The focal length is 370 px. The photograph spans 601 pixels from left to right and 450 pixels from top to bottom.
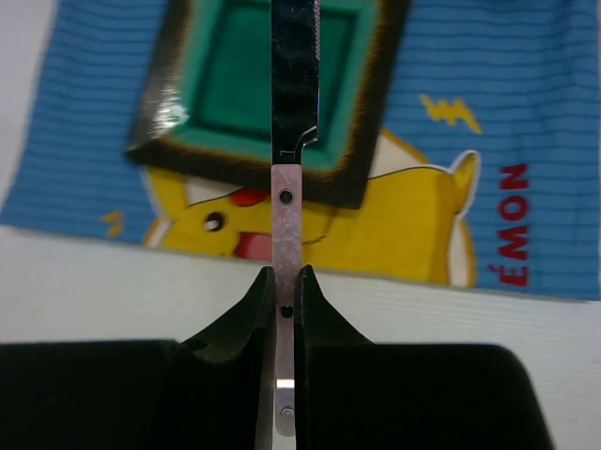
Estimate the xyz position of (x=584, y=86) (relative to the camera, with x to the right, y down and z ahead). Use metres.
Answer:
(0.207, -0.104, 0.269)

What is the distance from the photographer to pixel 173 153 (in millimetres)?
309

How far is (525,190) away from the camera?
0.268 m

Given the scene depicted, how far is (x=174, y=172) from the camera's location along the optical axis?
0.318 m

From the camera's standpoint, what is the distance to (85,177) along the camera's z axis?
0.326m

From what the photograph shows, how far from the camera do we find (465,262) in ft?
0.879

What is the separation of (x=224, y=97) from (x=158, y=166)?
8.0cm

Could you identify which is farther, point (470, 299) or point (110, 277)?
point (110, 277)

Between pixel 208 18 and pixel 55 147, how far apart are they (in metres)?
0.179

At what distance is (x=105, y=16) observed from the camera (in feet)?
1.122

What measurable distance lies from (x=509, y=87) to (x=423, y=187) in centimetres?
10.2

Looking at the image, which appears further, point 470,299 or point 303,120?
point 470,299

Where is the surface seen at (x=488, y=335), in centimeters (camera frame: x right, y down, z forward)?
(13.7, 7.9, 27.1)

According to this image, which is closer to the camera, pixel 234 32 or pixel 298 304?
pixel 298 304

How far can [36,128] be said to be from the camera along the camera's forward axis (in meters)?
0.333

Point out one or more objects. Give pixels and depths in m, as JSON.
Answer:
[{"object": "knife", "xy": [286, 187], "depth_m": 0.133}]

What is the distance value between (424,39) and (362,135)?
0.098m

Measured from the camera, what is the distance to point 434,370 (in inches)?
1.25
